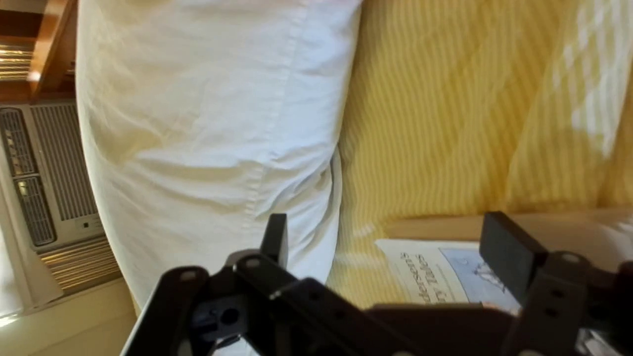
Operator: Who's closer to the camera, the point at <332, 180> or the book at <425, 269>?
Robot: book at <425, 269>
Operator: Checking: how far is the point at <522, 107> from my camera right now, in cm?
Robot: 26.1
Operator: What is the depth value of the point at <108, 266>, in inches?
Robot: 47.9
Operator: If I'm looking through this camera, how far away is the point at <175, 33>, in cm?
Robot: 29.6
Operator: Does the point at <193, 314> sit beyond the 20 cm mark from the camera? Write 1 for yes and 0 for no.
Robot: 0
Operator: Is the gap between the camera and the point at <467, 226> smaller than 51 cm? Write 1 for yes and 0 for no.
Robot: 1
